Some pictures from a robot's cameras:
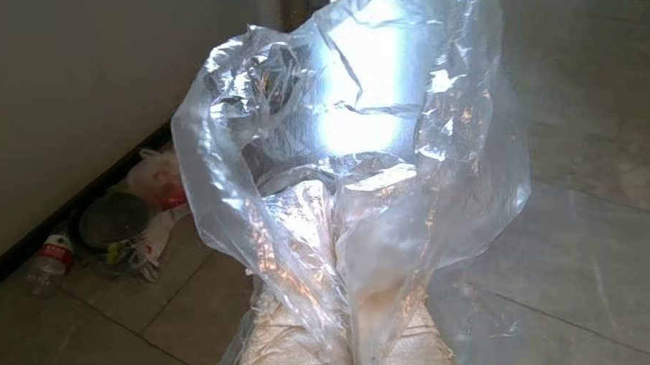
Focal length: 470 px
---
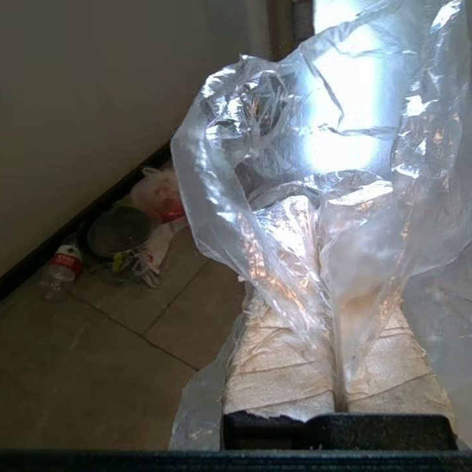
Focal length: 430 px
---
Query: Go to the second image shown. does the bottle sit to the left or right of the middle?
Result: left
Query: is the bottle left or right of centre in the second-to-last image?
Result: left
